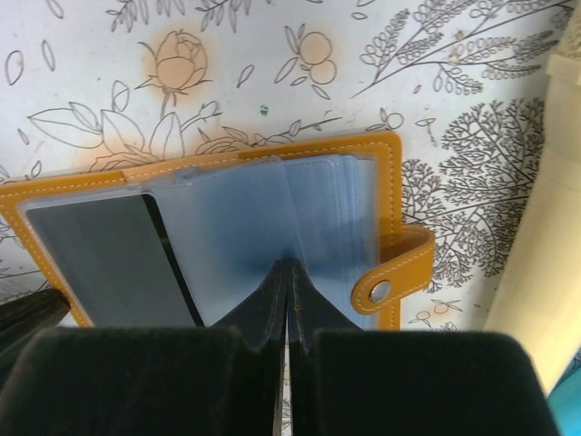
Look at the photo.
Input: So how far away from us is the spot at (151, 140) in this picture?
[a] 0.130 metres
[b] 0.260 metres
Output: a
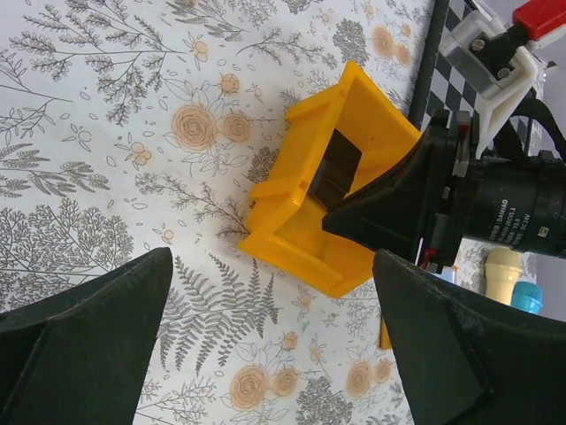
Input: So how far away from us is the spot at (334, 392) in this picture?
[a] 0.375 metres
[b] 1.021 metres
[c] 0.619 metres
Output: a
